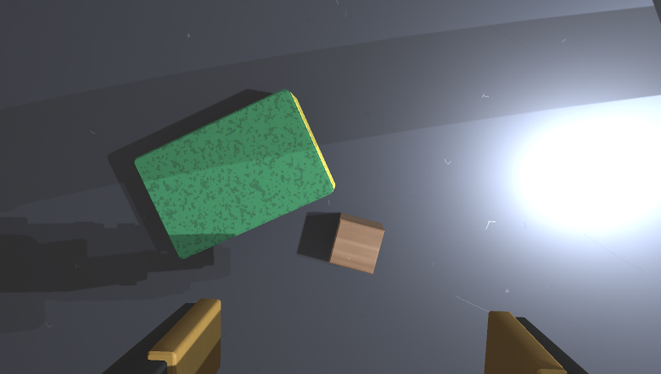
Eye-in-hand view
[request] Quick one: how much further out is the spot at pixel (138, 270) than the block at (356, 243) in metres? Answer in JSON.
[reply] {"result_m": 0.033}
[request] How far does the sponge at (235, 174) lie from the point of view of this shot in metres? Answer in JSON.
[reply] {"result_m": 0.205}
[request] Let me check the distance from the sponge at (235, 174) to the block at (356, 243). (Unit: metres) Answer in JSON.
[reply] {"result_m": 0.070}
